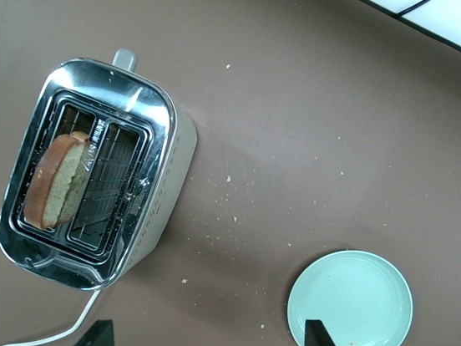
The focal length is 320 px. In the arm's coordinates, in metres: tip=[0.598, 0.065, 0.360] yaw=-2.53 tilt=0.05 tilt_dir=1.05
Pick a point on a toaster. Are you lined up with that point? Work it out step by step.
Toaster: pixel (95, 201)
Spot straight below the gripper: (235, 217)
Gap right in the image ≈ -0.161 m
Gap up in the image ≈ 0.044 m
Image right, in the arm's axes = (cos(yaw), sin(yaw)) = (cos(-2.53), sin(-2.53)) = (-0.819, -0.574)
Image up, in the arm's axes = (-sin(yaw), cos(yaw)) = (0.574, -0.819)
Move = gap right × image right + gap up × image up = -0.161 × (-0.819, -0.574) + 0.044 × (0.574, -0.819) = (0.157, 0.056) m
Target = tip + move = (0.598, 0.065) + (0.157, 0.056) = (0.755, 0.121) m
Length of the move = √(0.157² + 0.056²) = 0.167 m
Lined up (within 0.02 m)? 0.167 ≥ 0.02, so no
